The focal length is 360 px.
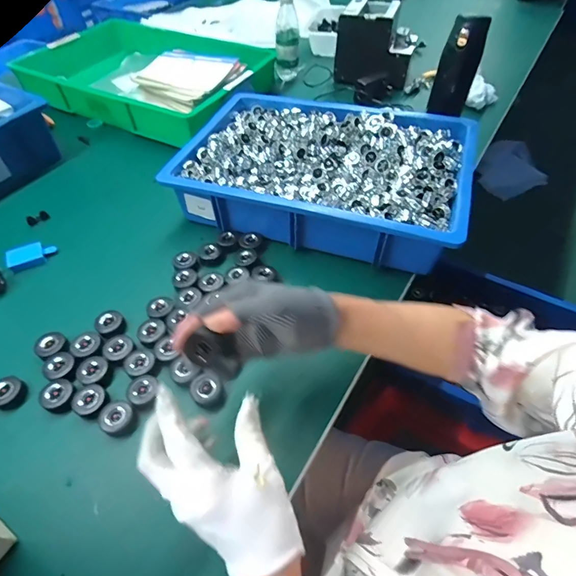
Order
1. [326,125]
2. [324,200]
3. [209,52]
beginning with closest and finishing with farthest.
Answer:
[324,200] → [326,125] → [209,52]

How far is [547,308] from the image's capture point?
0.729 meters

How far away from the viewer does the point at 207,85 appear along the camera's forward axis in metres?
0.744

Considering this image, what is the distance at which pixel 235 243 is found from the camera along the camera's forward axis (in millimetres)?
570

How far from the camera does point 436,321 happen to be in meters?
0.390

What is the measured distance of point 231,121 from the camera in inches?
26.85

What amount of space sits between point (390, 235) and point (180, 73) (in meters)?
0.621

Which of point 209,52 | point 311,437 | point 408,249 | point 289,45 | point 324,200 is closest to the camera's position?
point 311,437

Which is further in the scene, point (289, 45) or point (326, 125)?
point (289, 45)

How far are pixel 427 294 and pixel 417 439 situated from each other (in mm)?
302

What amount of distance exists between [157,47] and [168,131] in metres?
0.450

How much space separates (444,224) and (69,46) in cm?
102.0

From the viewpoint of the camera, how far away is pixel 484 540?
25.9cm

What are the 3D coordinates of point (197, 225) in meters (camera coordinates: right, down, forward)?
(-0.152, -0.104, 0.604)

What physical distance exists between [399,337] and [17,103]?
82.3 centimetres

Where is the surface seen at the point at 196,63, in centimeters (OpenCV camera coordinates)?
(-19.8, -48.3, 79.2)

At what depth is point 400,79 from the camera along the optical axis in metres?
0.859

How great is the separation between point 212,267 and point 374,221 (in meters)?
0.246

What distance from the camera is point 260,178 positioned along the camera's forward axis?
591 mm

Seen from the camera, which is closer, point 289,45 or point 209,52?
point 289,45

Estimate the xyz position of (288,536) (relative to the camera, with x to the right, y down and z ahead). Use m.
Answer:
(0.000, 0.184, 0.256)

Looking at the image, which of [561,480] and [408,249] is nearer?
[561,480]

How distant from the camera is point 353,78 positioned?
2.976 ft
